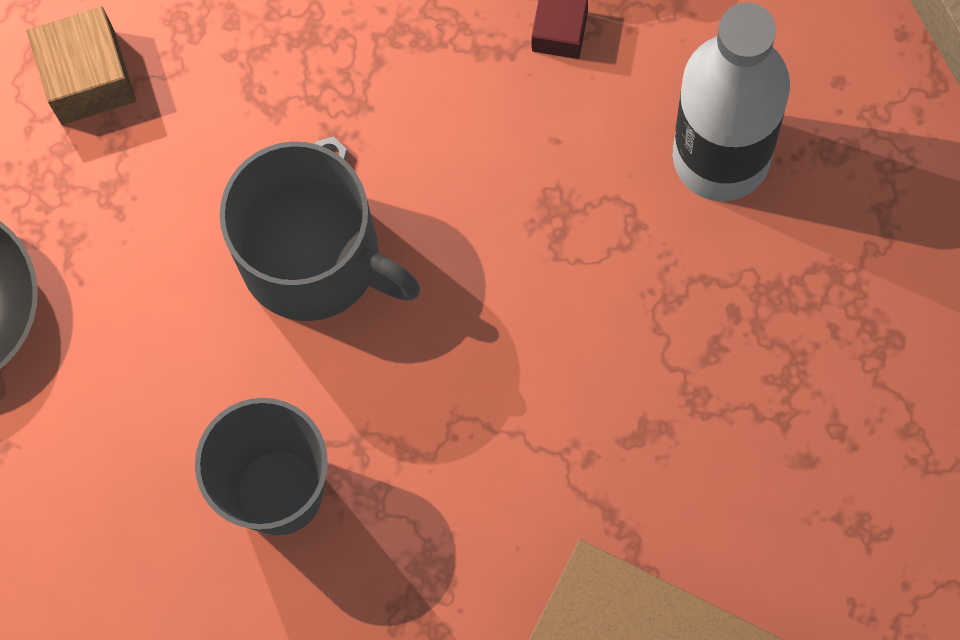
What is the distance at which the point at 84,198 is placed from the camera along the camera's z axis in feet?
5.44

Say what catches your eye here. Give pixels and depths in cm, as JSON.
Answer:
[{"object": "mug", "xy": [305, 233], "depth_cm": 164.4}, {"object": "block", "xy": [559, 27], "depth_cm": 164.2}]

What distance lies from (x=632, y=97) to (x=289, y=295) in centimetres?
25.3

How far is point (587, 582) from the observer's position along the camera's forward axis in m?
1.55

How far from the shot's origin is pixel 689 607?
155.1 cm

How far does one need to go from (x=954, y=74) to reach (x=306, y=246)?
16.06 inches

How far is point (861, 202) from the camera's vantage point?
164.3cm

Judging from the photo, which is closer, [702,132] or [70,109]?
[702,132]

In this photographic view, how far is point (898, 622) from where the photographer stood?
5.202ft

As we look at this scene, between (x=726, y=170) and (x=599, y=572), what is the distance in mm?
244

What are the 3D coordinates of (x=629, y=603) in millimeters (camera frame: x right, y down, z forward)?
(85, 162, 1552)

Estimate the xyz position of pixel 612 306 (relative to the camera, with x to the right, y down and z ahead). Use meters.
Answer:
(0.080, -0.008, 1.633)

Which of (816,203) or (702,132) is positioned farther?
(816,203)

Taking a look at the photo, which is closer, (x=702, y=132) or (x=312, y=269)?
(x=702, y=132)

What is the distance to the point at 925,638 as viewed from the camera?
158.3 cm

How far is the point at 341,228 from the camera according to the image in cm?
164.4

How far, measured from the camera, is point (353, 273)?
1.58m

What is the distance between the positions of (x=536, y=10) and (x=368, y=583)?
0.36 m
